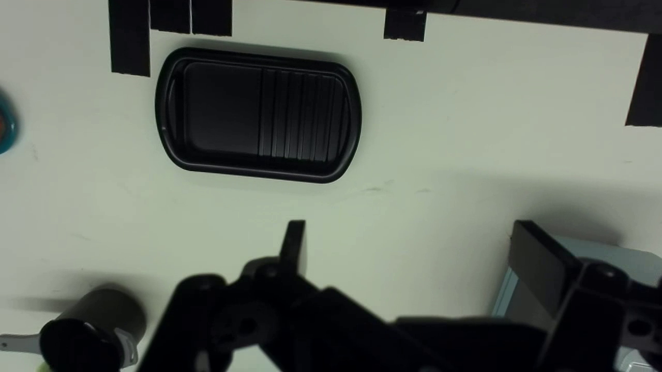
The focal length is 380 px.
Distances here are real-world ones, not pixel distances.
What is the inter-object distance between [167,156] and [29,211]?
0.779ft

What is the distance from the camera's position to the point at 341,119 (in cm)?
49.7

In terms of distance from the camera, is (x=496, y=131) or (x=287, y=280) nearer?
(x=287, y=280)

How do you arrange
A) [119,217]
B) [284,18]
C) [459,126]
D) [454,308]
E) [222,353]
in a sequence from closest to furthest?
[222,353] < [284,18] < [459,126] < [119,217] < [454,308]

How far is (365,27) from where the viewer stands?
468 mm

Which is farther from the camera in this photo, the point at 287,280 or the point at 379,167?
the point at 379,167

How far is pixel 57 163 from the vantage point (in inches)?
20.69

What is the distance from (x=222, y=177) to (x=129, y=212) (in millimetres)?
148

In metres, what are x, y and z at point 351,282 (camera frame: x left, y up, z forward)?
(-0.029, -0.145, 0.574)

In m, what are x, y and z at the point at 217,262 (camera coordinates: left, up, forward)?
(0.170, -0.112, 0.566)

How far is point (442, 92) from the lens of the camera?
0.489m

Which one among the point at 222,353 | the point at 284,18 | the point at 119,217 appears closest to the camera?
the point at 222,353

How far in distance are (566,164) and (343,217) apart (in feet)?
1.027

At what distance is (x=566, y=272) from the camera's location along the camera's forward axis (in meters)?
0.125

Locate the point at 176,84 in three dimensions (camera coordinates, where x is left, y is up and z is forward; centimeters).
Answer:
(19.5, 12.9, 47.5)

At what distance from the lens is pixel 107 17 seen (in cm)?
46.9

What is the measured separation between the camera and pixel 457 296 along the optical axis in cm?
57.9

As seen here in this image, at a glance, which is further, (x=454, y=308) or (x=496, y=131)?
(x=454, y=308)

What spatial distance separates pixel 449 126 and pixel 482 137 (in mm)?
47

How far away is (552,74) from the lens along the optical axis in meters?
0.481

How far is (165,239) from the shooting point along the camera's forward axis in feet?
1.828

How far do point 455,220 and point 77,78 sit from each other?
54.2 cm

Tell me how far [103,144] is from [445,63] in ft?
1.532
